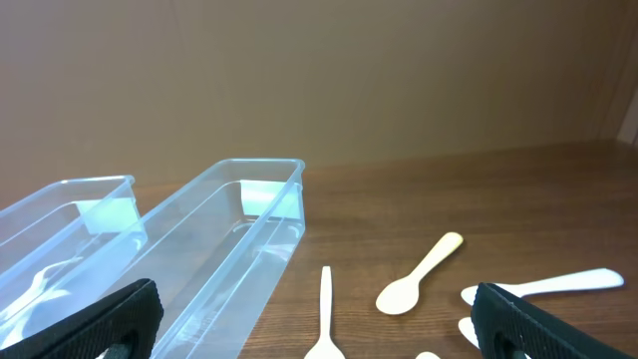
**Can you estimate how far pixel (289, 269) is from pixel (604, 19)? Report lengths in cm. Answer in a sentence.**
It comes to 62.4cm.

**Can you estimate how far pixel (294, 21) is from pixel (365, 146)? Report lengths in cm. Answer in a sentence.**
It comes to 24.8cm.

**Can you estimate how far pixel (556, 277) is from pixel (381, 112)? Report lengths in cm. Answer in a sentence.**
It comes to 36.0cm.

**How much distance separates the camera from pixel (571, 60)? Report lengths in cm. Tell me briefly.**
54.2cm.

